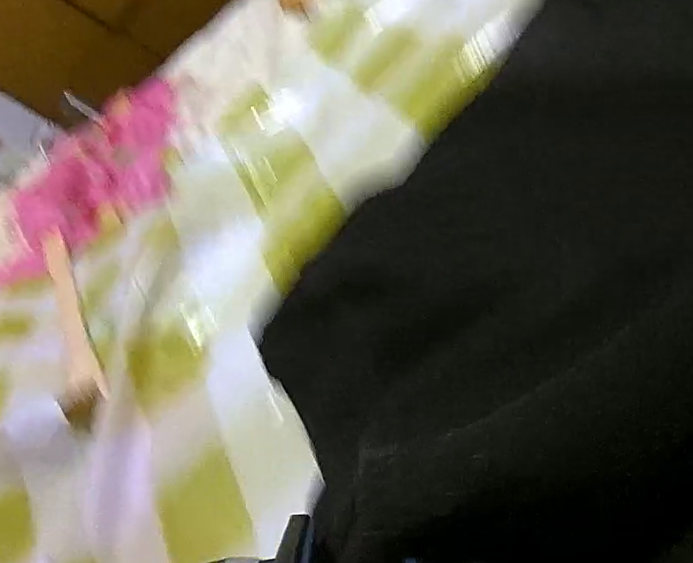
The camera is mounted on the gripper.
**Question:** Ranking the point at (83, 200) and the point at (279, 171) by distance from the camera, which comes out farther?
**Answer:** the point at (83, 200)

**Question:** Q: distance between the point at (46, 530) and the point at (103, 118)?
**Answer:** ~100.0cm

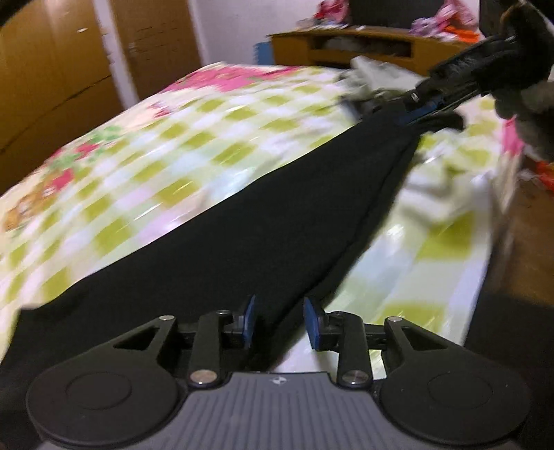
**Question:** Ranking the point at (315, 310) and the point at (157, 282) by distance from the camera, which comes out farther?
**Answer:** the point at (157, 282)

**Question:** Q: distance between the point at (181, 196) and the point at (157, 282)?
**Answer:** ~15.8cm

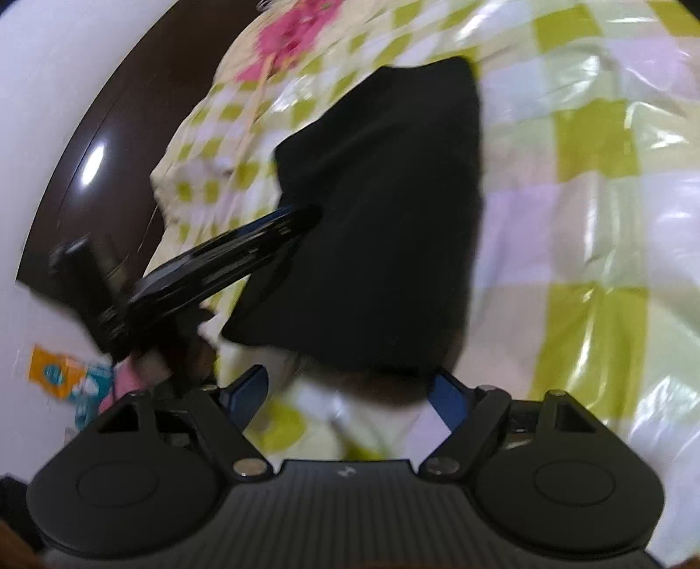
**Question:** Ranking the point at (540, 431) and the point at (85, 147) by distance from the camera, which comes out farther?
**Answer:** the point at (85, 147)

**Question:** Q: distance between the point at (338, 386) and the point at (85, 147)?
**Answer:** ~113.0cm

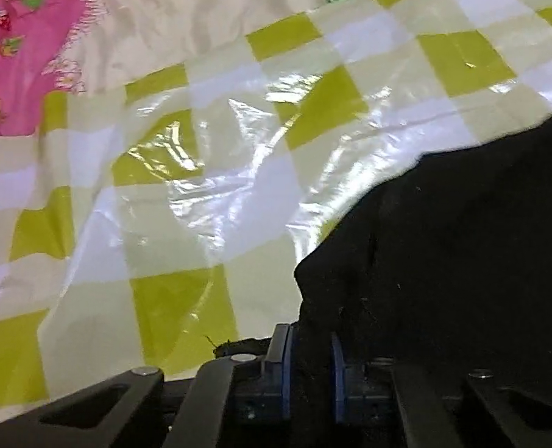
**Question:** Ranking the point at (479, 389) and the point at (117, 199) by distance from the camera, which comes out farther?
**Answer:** the point at (117, 199)

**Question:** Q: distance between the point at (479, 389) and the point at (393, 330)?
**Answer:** ~9.0cm

